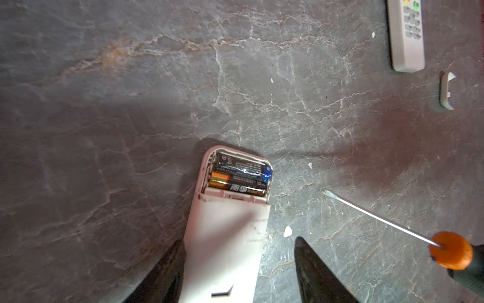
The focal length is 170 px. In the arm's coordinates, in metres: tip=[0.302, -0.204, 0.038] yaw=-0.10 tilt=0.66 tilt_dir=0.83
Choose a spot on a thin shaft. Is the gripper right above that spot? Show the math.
Thin shaft: pixel (330, 194)
Where the gripper would land: (229, 238)
Error right in the image ≈ 0.116 m
Error up in the image ≈ 0.014 m
Image right, in the arm's axes = (cos(yaw), sin(yaw)) = (cos(-0.10), sin(-0.10)) = (0.995, -0.100)
Image up, in the arm's axes = (-sin(yaw), cos(yaw)) = (0.100, 0.995)
Move = error right * image right + error up * image up = 0.116 * (0.995, -0.100) + 0.014 * (0.100, 0.995) = (0.117, 0.002) m
New position = tip + move = (0.302, -0.204) + (0.117, 0.002) = (0.419, -0.202) m
Distance to move = sqrt(0.117^2 + 0.002^2) = 0.117 m
Lined up (within 0.02 m)? 0.117 >= 0.02, so no
